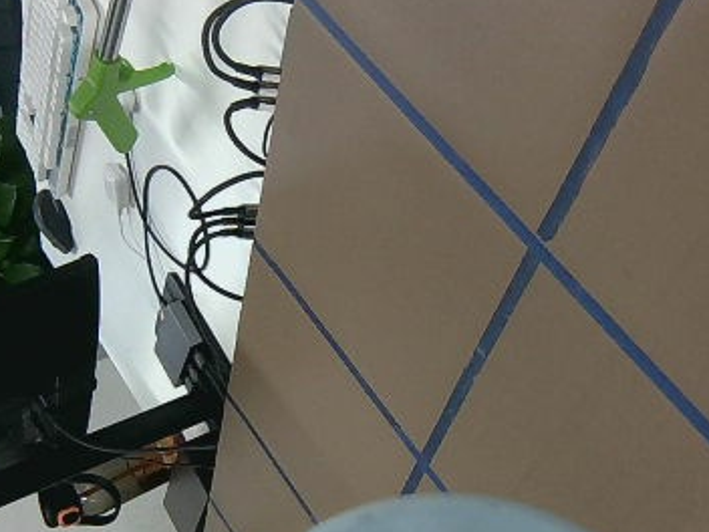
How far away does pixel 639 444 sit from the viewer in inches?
19.07

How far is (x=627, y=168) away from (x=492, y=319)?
151mm

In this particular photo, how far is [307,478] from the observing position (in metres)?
0.878

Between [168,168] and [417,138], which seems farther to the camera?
[168,168]

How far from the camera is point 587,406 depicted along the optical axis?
50.8cm

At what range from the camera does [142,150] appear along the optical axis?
1.112 m

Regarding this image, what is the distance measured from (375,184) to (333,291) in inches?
4.85

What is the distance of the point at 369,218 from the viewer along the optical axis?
62.5 cm

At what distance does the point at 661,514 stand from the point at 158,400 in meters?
1.015

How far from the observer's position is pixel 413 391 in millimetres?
657

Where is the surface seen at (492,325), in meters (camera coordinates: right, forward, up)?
(0.083, 0.555, -0.036)

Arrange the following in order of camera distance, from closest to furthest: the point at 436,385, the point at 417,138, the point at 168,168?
1. the point at 417,138
2. the point at 436,385
3. the point at 168,168

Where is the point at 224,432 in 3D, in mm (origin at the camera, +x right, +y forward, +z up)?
(-143, 1019, -183)

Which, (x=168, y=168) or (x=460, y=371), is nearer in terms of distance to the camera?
(x=460, y=371)

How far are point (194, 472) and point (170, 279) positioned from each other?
0.829 feet

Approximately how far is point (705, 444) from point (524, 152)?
17.2cm

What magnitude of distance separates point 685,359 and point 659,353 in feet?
0.050

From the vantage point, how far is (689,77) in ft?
1.275

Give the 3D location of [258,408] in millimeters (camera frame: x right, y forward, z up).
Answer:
(-94, 914, -140)

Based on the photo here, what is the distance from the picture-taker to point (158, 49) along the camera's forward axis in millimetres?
969

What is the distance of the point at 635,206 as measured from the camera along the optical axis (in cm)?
43.5

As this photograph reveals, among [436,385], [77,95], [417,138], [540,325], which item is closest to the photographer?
[540,325]

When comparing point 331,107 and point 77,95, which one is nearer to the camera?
point 331,107
